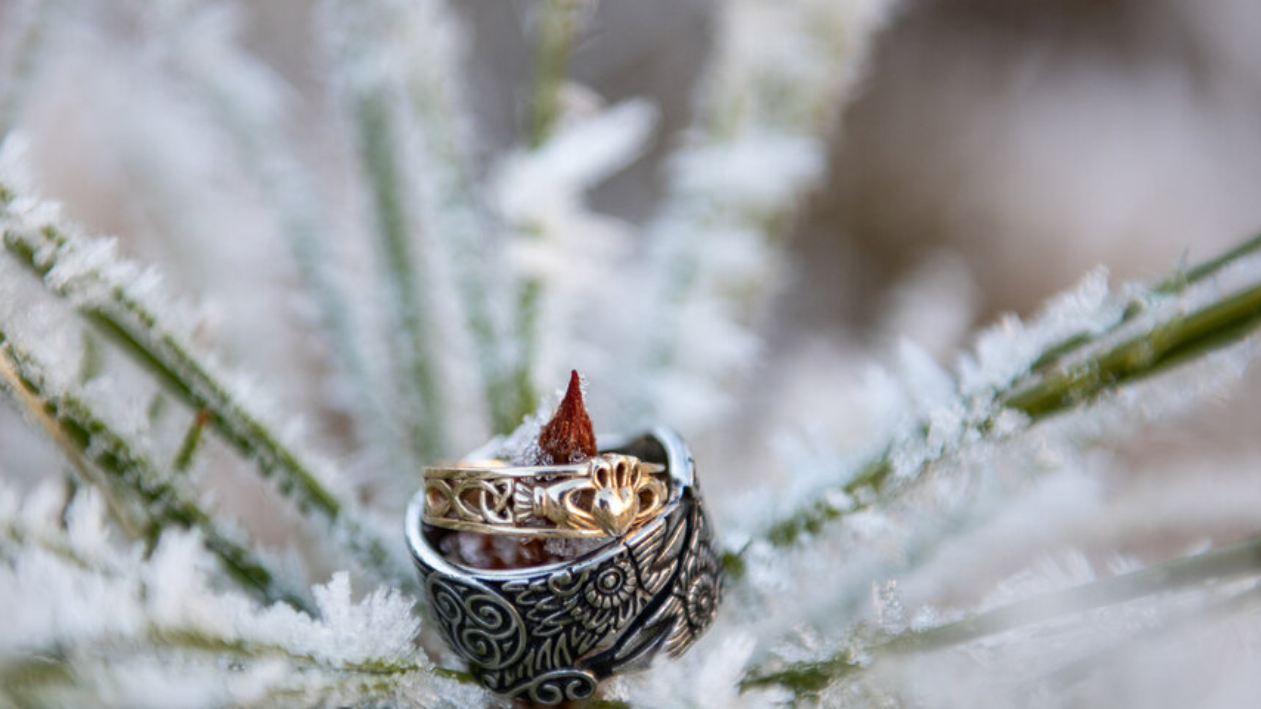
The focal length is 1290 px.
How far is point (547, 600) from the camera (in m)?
0.093
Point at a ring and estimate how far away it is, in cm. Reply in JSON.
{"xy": [581, 594], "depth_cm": 9.3}
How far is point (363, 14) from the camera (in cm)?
13.6
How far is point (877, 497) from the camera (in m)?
0.097
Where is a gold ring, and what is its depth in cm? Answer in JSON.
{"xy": [545, 497], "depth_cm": 9.6}
